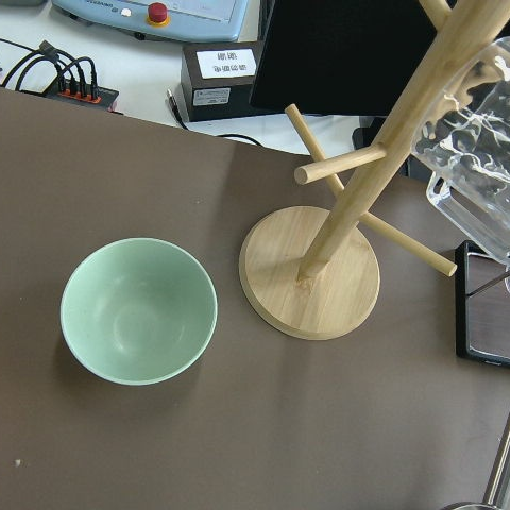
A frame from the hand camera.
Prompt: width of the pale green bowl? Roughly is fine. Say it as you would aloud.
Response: one hundred thirty-three millimetres

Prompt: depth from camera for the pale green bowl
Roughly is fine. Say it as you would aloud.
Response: four hundred seventy-two millimetres

